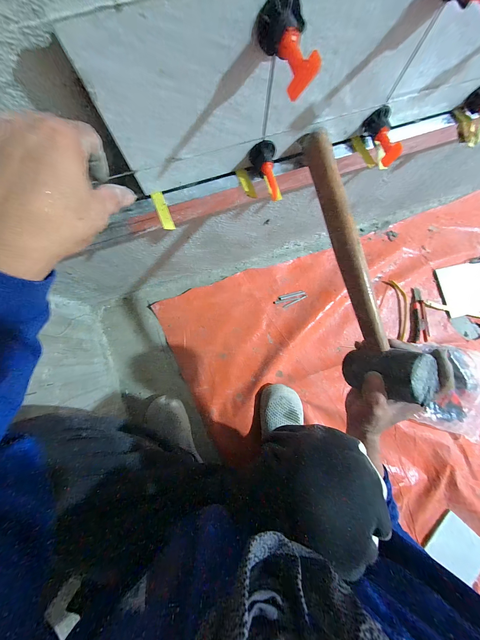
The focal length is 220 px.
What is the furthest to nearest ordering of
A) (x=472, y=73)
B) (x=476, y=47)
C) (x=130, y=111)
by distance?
1. (x=472, y=73)
2. (x=476, y=47)
3. (x=130, y=111)

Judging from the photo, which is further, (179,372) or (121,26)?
(179,372)

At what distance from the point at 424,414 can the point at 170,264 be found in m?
0.772

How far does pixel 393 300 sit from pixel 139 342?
74.7cm

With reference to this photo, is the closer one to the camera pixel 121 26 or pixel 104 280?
pixel 121 26

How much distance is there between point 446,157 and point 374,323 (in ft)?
1.622

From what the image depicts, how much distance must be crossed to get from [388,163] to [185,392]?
622 mm

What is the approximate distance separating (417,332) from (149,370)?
0.780m

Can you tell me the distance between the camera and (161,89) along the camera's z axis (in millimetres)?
179

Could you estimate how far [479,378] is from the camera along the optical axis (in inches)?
24.08

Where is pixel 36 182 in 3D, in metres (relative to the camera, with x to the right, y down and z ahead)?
(-0.123, -0.083, 0.136)

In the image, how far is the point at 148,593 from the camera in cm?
31.0

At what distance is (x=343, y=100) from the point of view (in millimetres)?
241

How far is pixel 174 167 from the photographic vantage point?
0.250 meters

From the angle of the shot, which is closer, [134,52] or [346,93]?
[134,52]

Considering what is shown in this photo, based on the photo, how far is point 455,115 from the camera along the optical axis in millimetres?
311

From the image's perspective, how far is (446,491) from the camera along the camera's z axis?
0.610 m

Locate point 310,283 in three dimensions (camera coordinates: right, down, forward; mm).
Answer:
(210, -109, 661)

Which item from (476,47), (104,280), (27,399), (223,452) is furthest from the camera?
(223,452)

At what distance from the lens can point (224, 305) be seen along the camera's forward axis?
2.132 ft

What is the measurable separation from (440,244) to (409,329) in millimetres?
300

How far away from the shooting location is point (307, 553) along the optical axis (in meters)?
0.175

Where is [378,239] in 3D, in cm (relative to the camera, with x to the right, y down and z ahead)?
(43.2, -25.2, 70.1)
